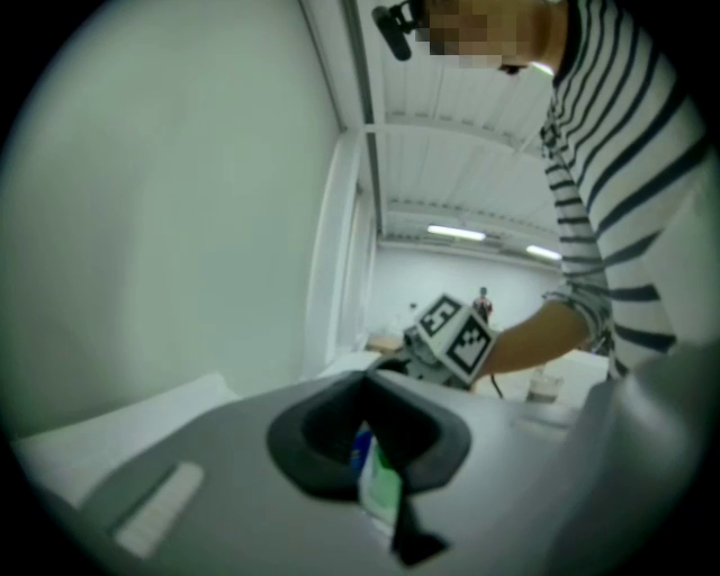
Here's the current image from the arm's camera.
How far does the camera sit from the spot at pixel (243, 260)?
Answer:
I'd estimate 51.2 cm.
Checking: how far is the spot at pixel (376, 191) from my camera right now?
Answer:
That's 221.0 cm.
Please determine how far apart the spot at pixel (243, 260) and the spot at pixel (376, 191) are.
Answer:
My estimate is 220.9 cm.
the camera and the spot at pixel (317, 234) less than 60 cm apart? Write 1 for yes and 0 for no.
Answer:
0
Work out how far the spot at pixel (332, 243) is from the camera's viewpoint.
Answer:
Approximately 108.8 cm.
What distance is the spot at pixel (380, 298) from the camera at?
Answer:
Roughly 368.4 cm.
